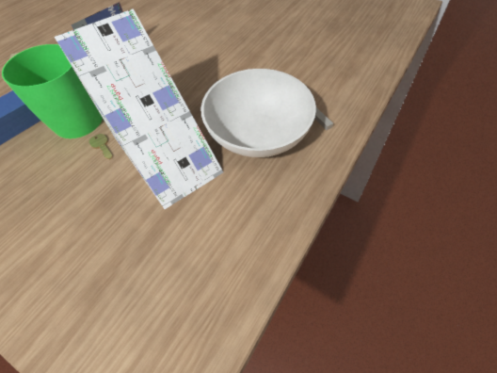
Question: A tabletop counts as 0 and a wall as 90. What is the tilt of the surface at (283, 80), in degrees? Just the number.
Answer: 74

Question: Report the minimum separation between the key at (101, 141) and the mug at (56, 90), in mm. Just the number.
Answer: 11

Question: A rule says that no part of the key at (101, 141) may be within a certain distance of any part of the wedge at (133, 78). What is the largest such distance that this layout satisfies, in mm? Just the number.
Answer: 8

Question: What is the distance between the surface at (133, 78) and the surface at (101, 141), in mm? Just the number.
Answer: 121

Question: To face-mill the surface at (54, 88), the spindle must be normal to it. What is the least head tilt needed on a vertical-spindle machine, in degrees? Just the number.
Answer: 90

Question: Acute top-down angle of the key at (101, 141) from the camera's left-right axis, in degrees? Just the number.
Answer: 53

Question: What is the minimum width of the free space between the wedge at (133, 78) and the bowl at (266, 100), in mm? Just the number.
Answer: 8

